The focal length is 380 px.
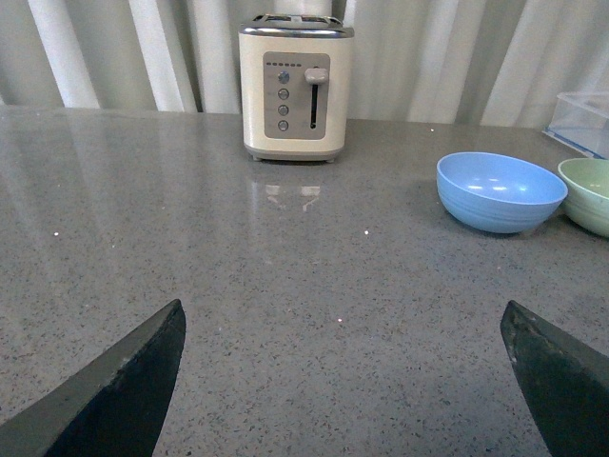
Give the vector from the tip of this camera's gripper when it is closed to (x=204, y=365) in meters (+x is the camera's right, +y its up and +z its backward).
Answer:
(-0.078, -0.069, -0.159)

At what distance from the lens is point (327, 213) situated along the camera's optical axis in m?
0.451

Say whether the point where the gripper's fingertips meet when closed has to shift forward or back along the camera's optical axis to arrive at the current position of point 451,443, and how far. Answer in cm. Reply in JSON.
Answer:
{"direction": "forward", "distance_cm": 11.5}

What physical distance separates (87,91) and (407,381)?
0.813 meters

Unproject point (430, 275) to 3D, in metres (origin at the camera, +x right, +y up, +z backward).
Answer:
(0.119, -0.039, -0.358)

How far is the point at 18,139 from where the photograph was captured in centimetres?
62.3

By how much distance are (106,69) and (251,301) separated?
0.673m

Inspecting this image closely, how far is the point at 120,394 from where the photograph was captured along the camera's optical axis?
0.232 feet

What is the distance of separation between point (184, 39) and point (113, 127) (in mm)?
215

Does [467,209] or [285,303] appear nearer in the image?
[285,303]

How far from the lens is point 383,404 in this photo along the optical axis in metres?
0.239

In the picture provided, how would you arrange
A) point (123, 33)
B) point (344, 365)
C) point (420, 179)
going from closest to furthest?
1. point (344, 365)
2. point (420, 179)
3. point (123, 33)

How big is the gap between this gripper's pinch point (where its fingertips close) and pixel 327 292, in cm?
23.2

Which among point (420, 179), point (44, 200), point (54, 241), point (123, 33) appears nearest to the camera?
point (54, 241)

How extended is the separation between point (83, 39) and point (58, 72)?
3.25 inches

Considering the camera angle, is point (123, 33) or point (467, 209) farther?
point (123, 33)

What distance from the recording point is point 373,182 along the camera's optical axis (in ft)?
1.737

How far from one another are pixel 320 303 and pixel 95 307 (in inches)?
7.22

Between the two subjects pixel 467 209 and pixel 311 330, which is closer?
pixel 311 330

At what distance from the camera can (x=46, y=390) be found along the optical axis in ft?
0.780

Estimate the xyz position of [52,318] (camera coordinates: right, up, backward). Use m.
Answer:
(-0.196, -0.066, -0.293)

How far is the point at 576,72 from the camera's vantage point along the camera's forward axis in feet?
2.371

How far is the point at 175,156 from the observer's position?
1.908 ft

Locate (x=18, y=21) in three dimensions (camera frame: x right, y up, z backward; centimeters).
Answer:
(-53.2, 39.6, -70.4)

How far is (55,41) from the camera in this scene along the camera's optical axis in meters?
0.701

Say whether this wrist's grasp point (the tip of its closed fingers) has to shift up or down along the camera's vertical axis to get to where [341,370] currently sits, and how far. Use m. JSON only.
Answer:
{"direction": "down", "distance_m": 0.072}

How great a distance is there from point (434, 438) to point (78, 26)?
860mm
